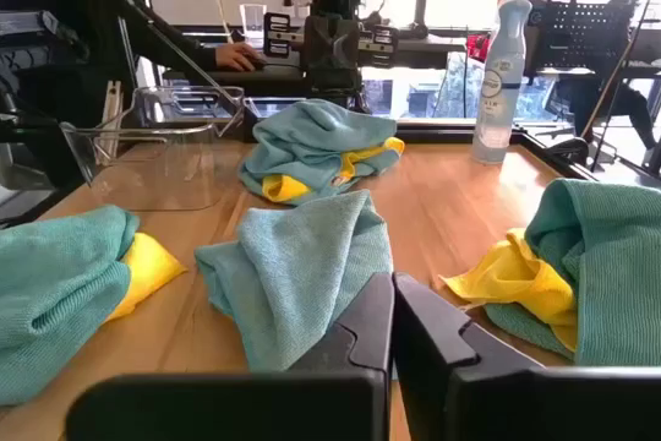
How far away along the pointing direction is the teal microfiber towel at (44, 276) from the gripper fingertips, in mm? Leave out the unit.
166
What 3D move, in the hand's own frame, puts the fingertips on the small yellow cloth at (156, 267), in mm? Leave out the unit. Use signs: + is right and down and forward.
-196, 112, 229
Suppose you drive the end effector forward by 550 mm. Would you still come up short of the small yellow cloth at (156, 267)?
No
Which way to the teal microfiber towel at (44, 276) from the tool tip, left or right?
left
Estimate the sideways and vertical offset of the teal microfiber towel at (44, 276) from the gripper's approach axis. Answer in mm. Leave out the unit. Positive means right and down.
-246, 87
